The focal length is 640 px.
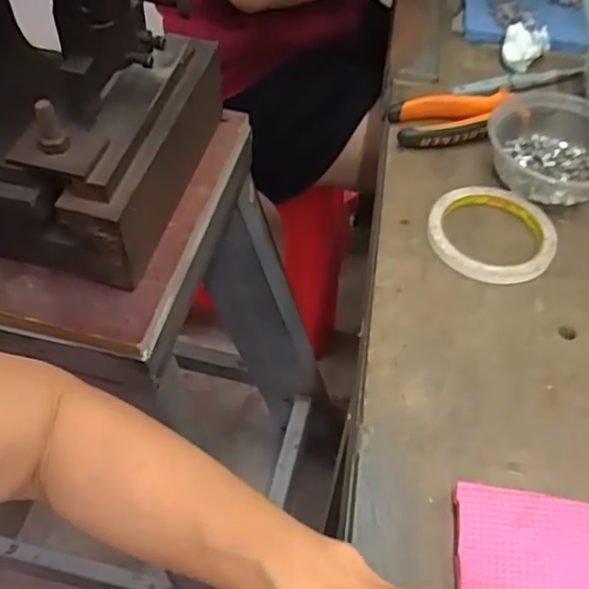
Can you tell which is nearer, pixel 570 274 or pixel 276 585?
pixel 276 585

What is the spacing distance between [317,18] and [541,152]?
421 millimetres

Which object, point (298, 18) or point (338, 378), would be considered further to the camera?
point (338, 378)

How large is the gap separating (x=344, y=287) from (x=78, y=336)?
3.373 ft

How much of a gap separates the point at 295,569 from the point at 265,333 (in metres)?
0.615

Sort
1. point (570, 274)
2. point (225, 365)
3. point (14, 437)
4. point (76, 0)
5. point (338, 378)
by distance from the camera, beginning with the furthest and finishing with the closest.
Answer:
1. point (338, 378)
2. point (225, 365)
3. point (570, 274)
4. point (76, 0)
5. point (14, 437)

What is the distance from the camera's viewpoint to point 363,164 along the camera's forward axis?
2.818ft

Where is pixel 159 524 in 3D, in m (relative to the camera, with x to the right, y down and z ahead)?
(-0.068, 0.117, 0.313)

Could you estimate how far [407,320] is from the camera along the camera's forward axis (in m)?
0.460

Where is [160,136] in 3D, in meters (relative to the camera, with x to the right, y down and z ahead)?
(-0.105, -0.122, 0.516)

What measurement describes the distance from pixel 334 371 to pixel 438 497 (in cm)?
91.3

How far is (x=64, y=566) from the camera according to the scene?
0.840 m

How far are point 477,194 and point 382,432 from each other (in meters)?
0.240

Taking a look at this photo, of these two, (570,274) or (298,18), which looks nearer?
(570,274)

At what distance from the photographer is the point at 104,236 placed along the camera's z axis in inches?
18.18

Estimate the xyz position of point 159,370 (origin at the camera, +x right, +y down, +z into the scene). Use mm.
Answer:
(-112, 63, 525)

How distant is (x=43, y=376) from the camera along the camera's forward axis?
350 millimetres

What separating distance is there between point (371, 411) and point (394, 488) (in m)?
0.053

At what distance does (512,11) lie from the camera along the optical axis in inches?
27.85

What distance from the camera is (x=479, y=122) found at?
0.571 meters

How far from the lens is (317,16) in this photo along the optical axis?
85.5 cm

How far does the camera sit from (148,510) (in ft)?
1.038

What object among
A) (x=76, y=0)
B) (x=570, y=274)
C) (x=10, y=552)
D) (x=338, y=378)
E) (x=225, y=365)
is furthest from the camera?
(x=338, y=378)
